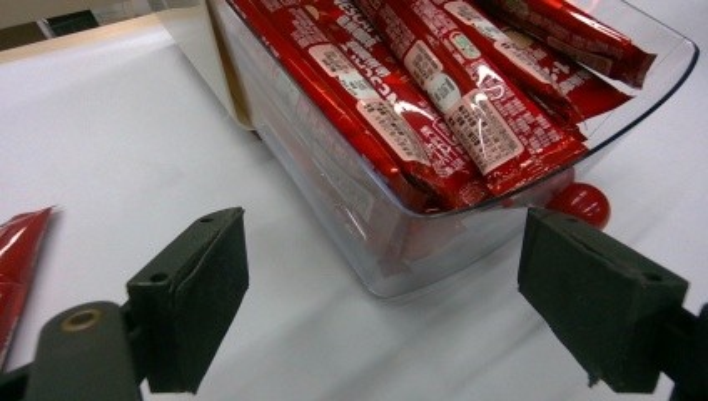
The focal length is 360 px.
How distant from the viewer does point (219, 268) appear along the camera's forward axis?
3.11 inches

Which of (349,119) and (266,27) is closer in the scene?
(349,119)

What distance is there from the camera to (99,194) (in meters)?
0.165

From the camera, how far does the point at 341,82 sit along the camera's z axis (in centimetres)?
10.8

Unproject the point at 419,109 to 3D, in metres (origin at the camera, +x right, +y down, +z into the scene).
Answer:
(0.023, -0.031, 0.124)

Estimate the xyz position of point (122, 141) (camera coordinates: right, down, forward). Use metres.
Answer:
(-0.122, -0.031, 0.190)

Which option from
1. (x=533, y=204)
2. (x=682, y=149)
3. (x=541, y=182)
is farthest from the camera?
(x=682, y=149)

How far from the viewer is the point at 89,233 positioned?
150 millimetres

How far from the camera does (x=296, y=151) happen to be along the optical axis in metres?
0.124

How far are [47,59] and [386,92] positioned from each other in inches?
10.56

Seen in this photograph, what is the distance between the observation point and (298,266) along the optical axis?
137 mm

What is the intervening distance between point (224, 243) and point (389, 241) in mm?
40

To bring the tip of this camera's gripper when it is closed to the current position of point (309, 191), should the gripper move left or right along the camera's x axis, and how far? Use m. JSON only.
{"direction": "left", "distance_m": 0.027}

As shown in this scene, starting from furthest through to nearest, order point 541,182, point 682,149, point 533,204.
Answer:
1. point 682,149
2. point 533,204
3. point 541,182

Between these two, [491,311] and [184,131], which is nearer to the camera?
[491,311]

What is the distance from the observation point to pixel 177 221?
15.4 cm

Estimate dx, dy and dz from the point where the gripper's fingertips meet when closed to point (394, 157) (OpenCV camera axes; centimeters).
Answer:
(0.0, -1.7, -2.2)

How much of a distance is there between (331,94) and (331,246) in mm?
65

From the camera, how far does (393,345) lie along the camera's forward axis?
0.117 meters

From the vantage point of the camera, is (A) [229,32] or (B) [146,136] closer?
(A) [229,32]

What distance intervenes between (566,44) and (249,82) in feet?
0.390

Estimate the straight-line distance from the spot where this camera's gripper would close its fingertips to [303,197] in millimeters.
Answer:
58

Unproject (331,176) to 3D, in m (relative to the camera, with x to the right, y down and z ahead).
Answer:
(-0.006, -0.007, 0.106)

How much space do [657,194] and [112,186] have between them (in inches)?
9.67

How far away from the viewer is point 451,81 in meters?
0.117

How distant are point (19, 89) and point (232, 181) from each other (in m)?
0.177

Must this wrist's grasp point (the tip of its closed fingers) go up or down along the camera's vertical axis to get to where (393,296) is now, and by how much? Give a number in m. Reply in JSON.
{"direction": "down", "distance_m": 0.027}
